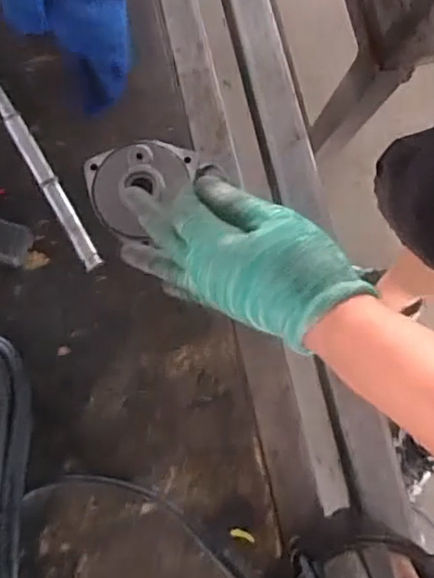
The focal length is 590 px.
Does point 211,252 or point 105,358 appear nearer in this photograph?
point 211,252

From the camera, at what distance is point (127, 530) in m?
0.490

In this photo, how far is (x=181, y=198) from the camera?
0.414 metres

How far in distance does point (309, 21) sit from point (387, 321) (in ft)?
4.098

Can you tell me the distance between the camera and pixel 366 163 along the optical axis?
4.391 feet

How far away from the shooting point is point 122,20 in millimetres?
489

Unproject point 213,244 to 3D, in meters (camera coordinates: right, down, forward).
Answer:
(-0.003, -0.031, 0.379)

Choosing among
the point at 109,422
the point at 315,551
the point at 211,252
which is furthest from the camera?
the point at 109,422

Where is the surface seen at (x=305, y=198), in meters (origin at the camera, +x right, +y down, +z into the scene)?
(0.073, -0.079, 0.496)

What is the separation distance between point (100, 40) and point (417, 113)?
0.992 m

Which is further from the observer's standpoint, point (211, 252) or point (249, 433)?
point (249, 433)

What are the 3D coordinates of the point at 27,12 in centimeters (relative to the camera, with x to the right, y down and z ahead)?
(-16.7, -24.4, 47.8)

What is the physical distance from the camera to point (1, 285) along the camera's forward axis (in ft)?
1.634

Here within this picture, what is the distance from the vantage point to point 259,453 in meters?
0.499

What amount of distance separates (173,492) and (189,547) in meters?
0.040

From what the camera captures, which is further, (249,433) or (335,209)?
(335,209)

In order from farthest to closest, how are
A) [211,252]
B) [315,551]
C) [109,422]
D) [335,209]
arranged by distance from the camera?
[335,209] → [109,422] → [315,551] → [211,252]

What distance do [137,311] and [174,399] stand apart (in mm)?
75

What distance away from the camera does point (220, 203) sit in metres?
0.405

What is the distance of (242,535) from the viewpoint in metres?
0.490

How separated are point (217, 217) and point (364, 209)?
101.5 centimetres

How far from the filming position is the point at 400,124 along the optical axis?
1.311 meters

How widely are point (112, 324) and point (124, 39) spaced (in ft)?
0.811
